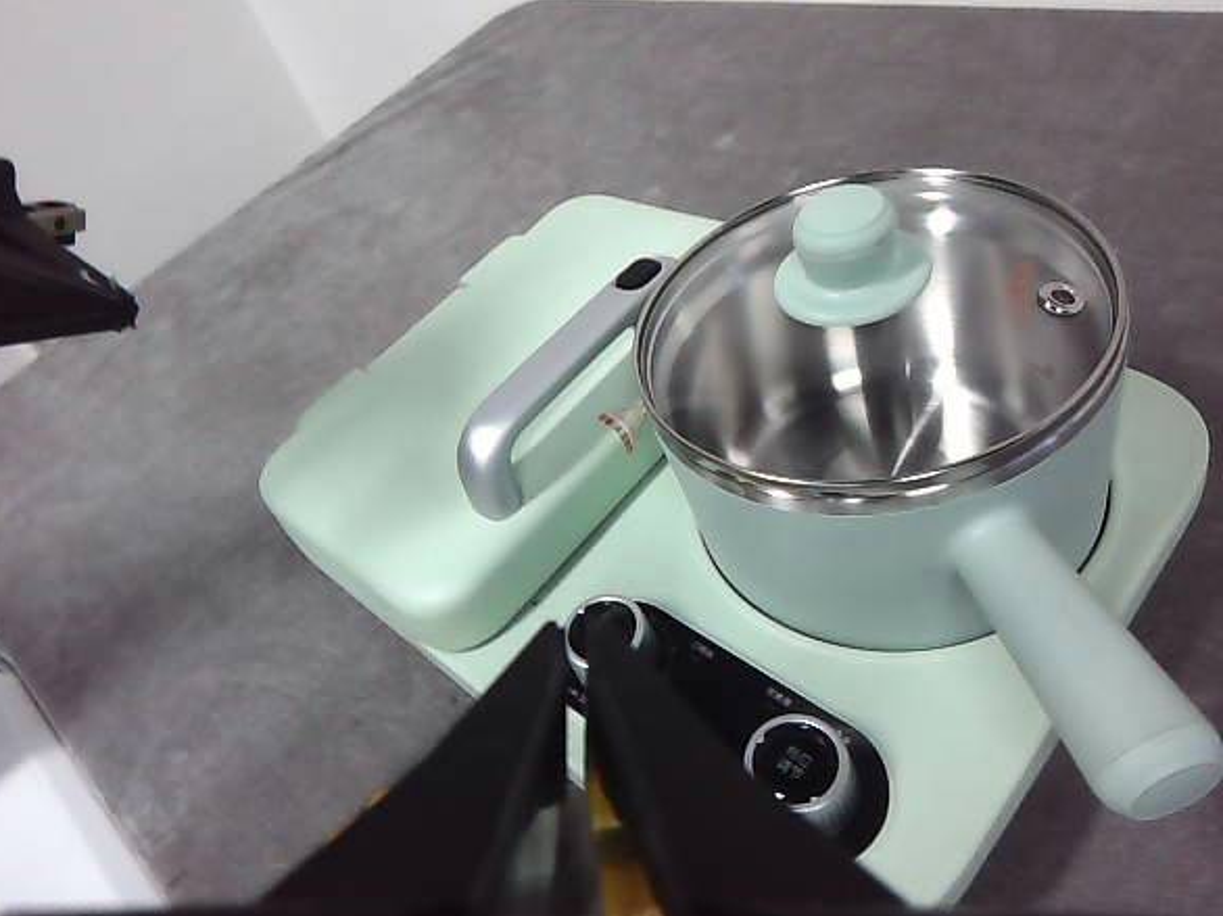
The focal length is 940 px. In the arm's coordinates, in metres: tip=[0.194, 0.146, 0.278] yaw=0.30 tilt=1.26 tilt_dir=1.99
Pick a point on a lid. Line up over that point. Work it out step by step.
Lid: at (885, 336)
Spot straight below the gripper: below the image
Error right in the image ~ 0.067 m
Error up in the image ~ 0.167 m
Image right, in the arm's axes = (cos(yaw), sin(yaw)) = (cos(0.30), sin(0.30)) = (0.955, 0.296)
Image up, in the arm's axes = (-sin(yaw), cos(yaw)) = (-0.296, 0.955)
Move = error right * image right + error up * image up = 0.067 * (0.955, 0.296) + 0.167 * (-0.296, 0.955) = (0.015, 0.179) m
Goal = tip + move = (0.194, 0.146) + (0.015, 0.179) = (0.209, 0.325) m
Length of the move = sqrt(0.015**2 + 0.179**2) = 0.180 m
Already lined up (within 0.02 m)? 0.180 >= 0.02, so no
